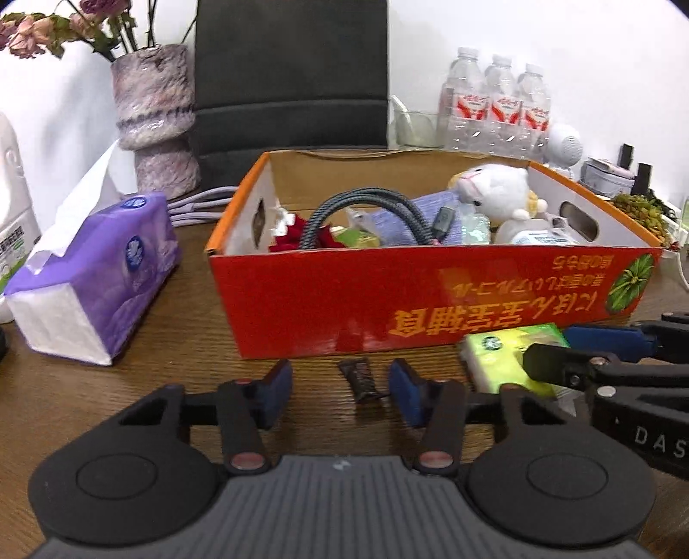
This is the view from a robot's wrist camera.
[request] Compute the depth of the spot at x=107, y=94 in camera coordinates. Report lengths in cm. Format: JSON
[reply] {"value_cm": 39.7}
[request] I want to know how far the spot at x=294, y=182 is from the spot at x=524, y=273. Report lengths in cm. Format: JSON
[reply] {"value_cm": 26.3}
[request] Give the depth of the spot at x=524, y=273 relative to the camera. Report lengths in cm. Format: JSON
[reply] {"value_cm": 15.6}
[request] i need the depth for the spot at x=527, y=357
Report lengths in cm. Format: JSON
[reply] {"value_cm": 13.7}
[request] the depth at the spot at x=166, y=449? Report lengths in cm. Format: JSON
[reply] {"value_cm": 5.6}
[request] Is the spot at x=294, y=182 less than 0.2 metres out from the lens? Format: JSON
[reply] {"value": false}
